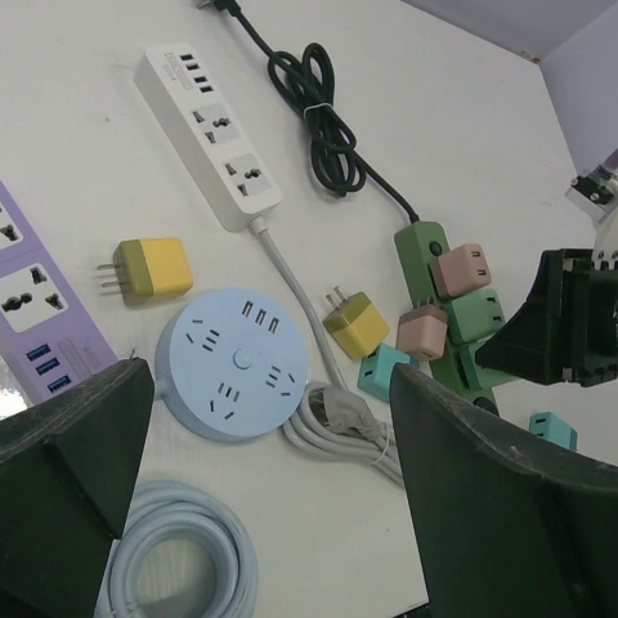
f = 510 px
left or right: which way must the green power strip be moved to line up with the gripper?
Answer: Left
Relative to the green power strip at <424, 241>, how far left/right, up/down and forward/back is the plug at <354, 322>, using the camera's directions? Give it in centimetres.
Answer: Left: 8 cm, then down: 8 cm, then back: 8 cm
